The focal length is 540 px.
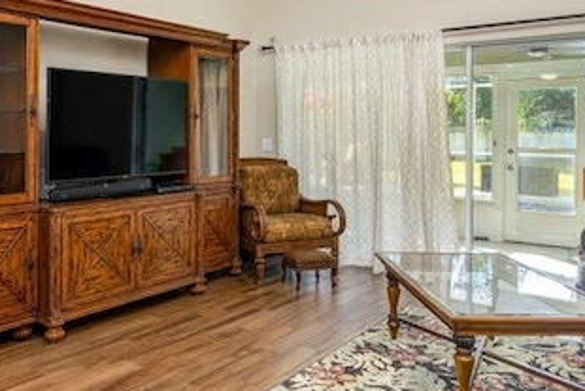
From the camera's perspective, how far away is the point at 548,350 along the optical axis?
11.0ft

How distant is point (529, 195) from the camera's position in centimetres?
523

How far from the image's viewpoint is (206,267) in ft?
14.2

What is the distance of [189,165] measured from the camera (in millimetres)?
4183

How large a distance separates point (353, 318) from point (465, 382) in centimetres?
141

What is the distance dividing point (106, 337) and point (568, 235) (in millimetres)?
4030

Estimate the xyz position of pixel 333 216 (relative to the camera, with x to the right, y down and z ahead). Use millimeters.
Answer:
(328, 161, 4853)

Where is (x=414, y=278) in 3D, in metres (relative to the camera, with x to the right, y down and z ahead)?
(0.61, 0.41, 2.98)

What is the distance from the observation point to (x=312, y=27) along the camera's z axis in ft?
17.2

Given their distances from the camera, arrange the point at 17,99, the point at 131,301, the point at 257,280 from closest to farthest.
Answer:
the point at 17,99, the point at 131,301, the point at 257,280

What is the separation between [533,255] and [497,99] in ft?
4.58

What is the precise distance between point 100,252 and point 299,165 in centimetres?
244

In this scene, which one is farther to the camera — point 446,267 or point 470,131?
point 470,131

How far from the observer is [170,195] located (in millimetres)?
3881

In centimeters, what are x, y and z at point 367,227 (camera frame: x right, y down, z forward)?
(65, 27, 511)

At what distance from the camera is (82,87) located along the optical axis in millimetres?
3344

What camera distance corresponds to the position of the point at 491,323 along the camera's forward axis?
7.75ft

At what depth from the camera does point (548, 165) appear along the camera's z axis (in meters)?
5.04

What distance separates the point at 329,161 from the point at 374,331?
2053mm

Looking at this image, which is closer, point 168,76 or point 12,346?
point 12,346

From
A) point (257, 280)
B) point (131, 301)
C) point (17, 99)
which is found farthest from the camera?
point (257, 280)

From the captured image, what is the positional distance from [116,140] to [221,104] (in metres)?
1.13

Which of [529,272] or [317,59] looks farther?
[317,59]
